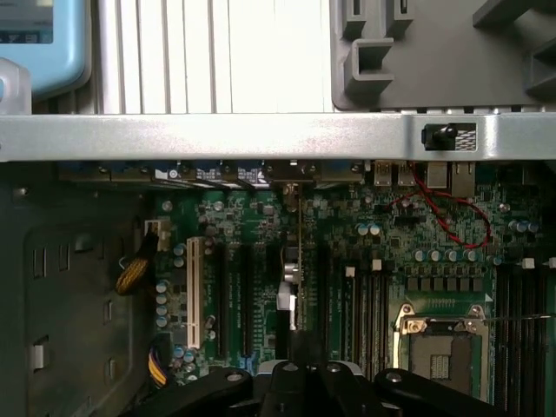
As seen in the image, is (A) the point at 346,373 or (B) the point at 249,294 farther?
(B) the point at 249,294

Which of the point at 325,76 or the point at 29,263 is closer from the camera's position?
the point at 29,263

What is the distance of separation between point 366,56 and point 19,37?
265 mm

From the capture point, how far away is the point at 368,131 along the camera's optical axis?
4.84 inches

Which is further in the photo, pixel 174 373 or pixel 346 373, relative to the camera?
pixel 174 373

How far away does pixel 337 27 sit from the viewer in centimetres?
28.4

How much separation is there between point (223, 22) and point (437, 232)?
9.88 inches

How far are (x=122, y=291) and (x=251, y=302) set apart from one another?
0.337ft

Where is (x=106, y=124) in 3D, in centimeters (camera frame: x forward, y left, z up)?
(12.4, 6.2, 3.2)

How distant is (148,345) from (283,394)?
21.3cm

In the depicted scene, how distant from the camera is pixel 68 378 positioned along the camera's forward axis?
17.9cm

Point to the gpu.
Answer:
[294,260]

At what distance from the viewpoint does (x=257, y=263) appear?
27.7 centimetres

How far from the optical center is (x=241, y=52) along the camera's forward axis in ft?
0.946

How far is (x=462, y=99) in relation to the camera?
280 mm

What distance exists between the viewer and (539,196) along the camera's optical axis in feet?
0.889

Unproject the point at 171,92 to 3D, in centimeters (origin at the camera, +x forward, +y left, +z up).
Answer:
(29.0, 9.0, 10.2)

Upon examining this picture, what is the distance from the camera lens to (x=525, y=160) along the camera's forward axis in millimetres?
124
